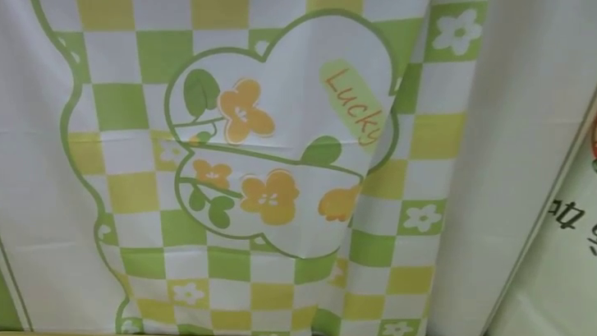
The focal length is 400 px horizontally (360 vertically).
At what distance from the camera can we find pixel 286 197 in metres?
0.570

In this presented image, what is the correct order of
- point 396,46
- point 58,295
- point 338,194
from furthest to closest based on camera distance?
point 58,295
point 338,194
point 396,46

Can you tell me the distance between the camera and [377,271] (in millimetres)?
694

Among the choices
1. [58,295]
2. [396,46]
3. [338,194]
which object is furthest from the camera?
[58,295]

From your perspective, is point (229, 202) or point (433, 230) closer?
point (229, 202)

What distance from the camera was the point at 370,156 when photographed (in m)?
0.568

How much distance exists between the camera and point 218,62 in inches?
20.52

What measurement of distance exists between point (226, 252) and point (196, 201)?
0.357 feet

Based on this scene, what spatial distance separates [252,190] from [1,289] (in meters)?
0.526

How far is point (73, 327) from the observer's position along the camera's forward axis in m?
0.689

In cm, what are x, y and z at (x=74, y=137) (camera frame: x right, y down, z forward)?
(-31.1, -4.9, 52.3)

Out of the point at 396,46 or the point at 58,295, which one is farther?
the point at 58,295

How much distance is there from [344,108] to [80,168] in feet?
1.255

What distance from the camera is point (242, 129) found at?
21.30 inches

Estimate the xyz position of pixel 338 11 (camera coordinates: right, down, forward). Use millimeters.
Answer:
(42, -192, 486)

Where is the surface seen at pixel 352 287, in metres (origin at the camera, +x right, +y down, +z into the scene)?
(0.097, 0.239, 0.719)

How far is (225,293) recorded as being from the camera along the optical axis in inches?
25.53

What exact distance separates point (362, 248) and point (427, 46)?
1.133 ft

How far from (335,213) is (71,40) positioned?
443 mm

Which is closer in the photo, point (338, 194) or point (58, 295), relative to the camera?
point (338, 194)

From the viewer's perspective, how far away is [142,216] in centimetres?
59.3

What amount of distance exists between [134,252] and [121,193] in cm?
12.2

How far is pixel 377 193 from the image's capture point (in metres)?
0.628
